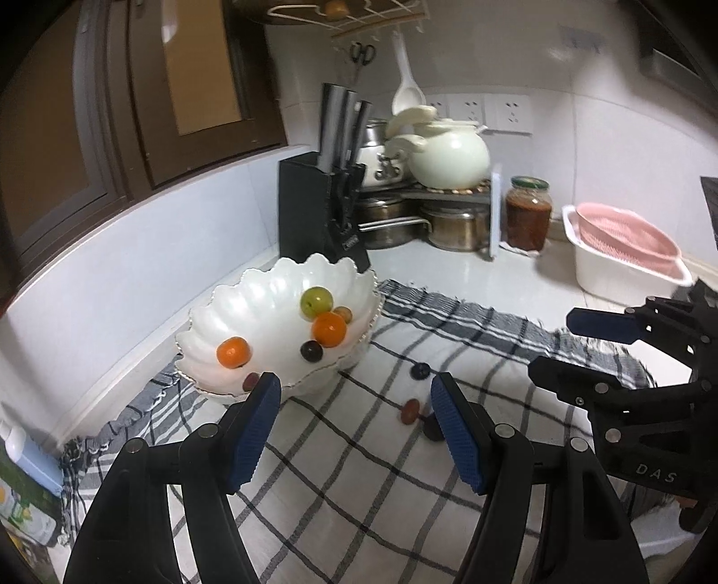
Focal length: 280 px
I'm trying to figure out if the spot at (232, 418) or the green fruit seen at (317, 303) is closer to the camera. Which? the spot at (232, 418)
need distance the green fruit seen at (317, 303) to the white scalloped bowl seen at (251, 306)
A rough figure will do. around 129 mm
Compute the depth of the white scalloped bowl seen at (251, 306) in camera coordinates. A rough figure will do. around 434 mm
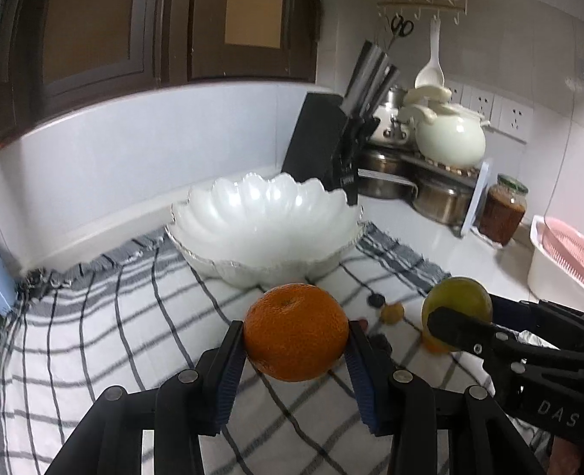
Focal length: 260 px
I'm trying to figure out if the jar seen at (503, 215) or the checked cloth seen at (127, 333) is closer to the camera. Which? the checked cloth
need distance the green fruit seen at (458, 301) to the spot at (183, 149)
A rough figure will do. around 469 mm
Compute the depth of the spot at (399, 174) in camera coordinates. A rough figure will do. around 562 mm
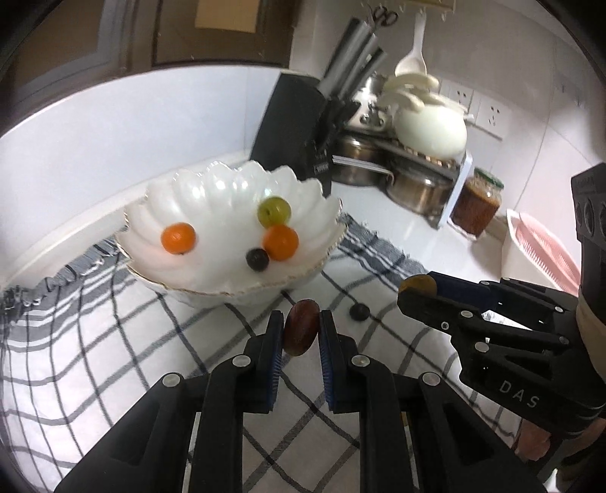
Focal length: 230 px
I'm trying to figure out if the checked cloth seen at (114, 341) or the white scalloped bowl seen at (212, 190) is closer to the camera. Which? the checked cloth
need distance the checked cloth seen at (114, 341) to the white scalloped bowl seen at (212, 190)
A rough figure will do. around 274 mm
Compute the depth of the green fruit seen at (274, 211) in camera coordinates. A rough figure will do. around 311 mm
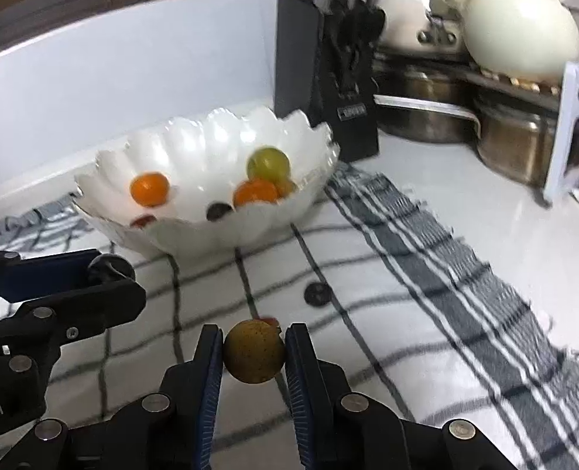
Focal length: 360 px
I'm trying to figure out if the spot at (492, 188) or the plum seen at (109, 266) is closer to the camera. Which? the plum seen at (109, 266)
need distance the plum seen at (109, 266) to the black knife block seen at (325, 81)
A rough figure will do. around 346 mm
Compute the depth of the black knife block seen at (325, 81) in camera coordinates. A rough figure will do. around 402 mm
